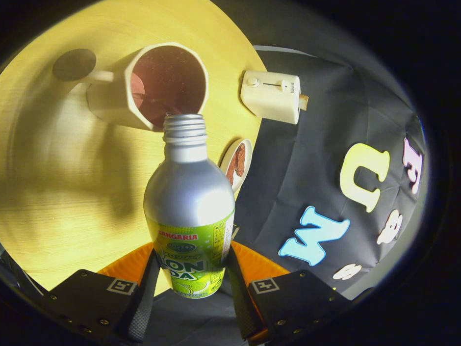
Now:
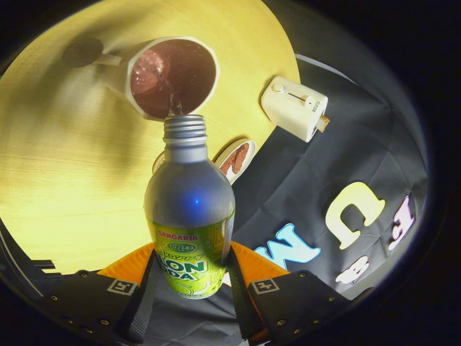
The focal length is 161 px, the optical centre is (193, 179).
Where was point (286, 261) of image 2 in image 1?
[320, 243]
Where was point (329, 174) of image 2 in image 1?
[326, 148]
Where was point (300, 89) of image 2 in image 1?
[272, 76]
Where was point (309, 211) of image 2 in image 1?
[323, 188]
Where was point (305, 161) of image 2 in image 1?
[300, 143]
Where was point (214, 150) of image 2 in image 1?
[215, 158]
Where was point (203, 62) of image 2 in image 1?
[188, 67]
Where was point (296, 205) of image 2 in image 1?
[308, 187]
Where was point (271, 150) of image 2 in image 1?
[265, 143]
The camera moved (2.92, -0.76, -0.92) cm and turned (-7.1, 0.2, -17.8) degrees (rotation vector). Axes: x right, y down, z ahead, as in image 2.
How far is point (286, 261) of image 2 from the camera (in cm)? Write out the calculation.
Same point in image 1: (320, 243)
Lens distortion: too large to triangulate
Depth ~ 61.4 cm
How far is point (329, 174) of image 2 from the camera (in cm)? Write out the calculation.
Same point in image 1: (326, 148)
Lens distortion: too large to triangulate
Depth ~ 53.4 cm
